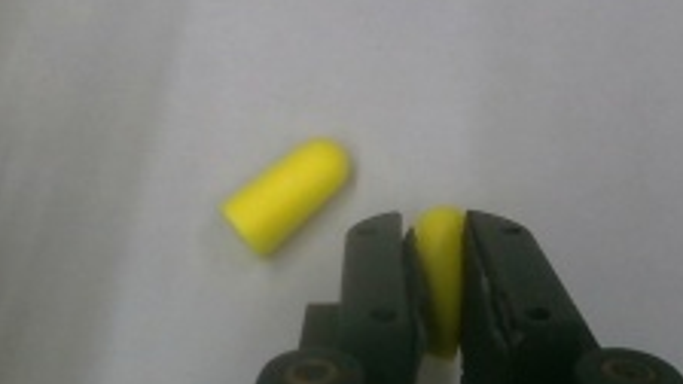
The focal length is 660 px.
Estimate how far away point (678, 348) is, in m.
0.117
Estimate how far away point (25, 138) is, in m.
0.133
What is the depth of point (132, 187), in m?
0.129
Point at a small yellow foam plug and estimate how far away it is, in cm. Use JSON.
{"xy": [266, 208], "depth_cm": 11.7}
